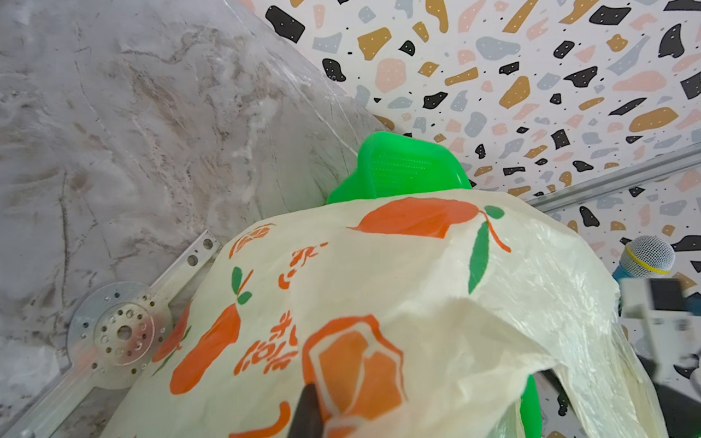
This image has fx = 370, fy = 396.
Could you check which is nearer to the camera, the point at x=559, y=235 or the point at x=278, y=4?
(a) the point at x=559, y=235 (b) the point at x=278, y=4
(a)
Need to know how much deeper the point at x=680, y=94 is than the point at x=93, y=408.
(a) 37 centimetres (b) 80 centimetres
(a)
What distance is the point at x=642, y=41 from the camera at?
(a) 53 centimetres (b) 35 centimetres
(a)
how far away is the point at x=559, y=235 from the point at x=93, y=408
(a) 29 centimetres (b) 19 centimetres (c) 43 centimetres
(a)
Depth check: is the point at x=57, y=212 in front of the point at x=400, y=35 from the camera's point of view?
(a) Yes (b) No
(a)
